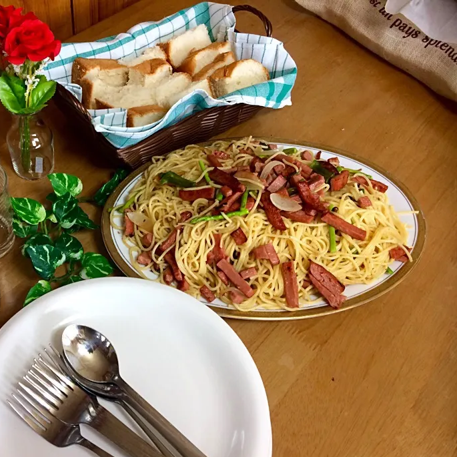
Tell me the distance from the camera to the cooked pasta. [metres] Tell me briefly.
Depth: 0.736 metres.

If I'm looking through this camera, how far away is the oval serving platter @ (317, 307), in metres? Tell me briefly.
Close to 0.690 metres.

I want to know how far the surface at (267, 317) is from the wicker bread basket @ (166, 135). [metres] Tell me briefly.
Straight line: 0.244 metres.

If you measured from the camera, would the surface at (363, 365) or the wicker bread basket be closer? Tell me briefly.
Closer: the surface at (363, 365)

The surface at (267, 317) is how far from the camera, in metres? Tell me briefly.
Estimated at 0.676 metres.

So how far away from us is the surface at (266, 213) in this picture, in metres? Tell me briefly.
0.743 metres or so.

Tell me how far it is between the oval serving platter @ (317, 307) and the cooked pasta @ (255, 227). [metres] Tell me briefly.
Looks like 0.107 metres.

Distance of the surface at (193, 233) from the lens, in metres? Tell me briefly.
Close to 0.731 metres.

